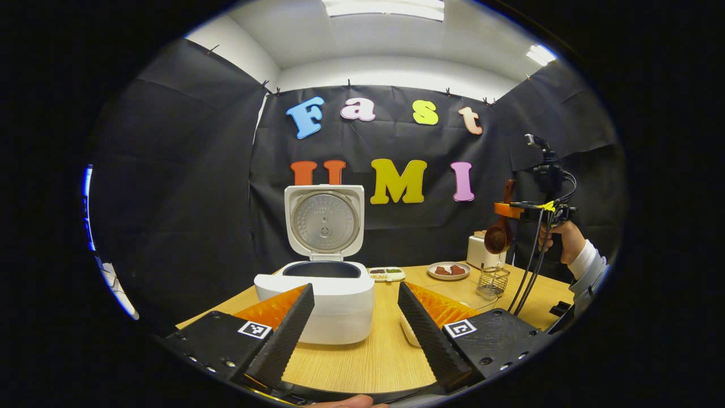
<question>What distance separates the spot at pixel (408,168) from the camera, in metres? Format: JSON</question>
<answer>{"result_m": 0.975}</answer>
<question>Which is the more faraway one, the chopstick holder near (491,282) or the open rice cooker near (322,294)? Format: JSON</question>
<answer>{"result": "chopstick holder"}</answer>
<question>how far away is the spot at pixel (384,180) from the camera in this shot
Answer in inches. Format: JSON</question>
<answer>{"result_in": 38.2}</answer>
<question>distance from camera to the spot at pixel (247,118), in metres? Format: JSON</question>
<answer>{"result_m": 0.803}</answer>
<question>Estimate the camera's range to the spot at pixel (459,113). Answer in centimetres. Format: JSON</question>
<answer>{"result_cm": 95.2}</answer>
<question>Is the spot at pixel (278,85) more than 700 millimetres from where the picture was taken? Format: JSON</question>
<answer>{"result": true}</answer>
